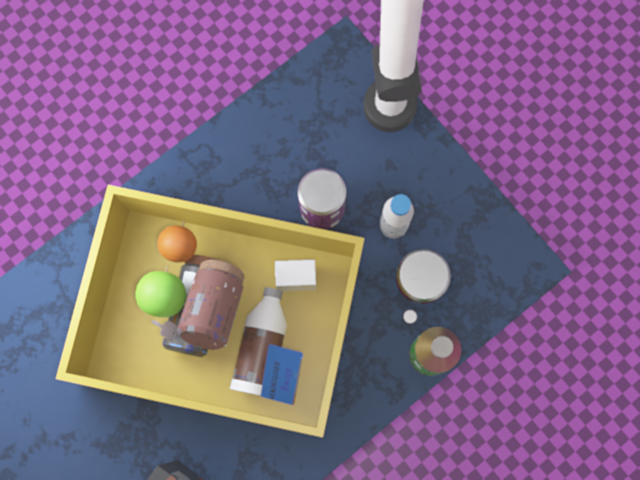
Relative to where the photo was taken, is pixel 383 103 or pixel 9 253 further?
pixel 9 253

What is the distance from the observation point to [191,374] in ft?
4.671

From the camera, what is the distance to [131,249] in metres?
1.465

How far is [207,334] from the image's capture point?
128.0 centimetres

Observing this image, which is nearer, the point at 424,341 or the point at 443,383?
the point at 424,341

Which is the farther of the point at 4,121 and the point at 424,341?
the point at 4,121

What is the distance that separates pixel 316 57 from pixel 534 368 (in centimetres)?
99.1

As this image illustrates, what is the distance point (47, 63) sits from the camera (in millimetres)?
2276

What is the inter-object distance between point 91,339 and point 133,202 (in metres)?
0.227

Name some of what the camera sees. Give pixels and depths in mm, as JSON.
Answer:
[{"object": "can", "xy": [322, 198], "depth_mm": 1369}]

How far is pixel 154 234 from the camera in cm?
147.0

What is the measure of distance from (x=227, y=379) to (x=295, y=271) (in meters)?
0.207

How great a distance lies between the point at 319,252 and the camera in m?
1.462

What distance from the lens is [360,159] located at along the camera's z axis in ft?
4.907

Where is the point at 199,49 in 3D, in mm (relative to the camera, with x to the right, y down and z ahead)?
(-308, -487, 2281)

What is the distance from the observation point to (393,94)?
1345 millimetres

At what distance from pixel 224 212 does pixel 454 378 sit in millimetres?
959

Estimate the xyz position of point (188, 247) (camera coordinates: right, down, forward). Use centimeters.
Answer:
(-20.1, 1.1, 136.2)
